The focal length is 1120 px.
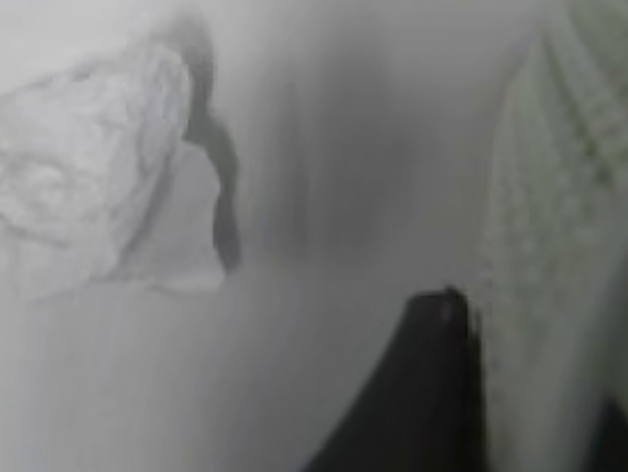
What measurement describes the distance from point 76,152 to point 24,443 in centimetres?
6.7

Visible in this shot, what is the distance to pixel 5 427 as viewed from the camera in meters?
0.231

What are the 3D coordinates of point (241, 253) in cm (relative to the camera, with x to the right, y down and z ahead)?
(-1.4, 0.3, 22.4)

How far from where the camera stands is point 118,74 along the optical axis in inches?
7.56

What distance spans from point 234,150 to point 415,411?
0.130 m

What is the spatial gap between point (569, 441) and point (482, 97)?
0.451 ft

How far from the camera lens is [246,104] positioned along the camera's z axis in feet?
0.709

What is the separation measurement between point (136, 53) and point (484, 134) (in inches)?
2.77

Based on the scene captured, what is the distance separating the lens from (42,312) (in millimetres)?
225

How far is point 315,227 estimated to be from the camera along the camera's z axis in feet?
0.734

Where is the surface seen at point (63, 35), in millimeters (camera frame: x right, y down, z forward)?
(-46, -37, 211)

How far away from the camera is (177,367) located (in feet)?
0.754

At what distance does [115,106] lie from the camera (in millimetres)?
191

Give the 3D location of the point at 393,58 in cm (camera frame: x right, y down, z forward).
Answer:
(1.5, -3.4, 21.6)

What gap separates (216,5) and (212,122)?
0.022 m

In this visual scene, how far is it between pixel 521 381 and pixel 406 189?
0.126m

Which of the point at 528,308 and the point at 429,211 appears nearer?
the point at 528,308

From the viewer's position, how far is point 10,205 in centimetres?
20.1

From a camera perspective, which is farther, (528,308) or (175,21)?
(175,21)

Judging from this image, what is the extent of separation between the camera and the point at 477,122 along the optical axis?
220mm
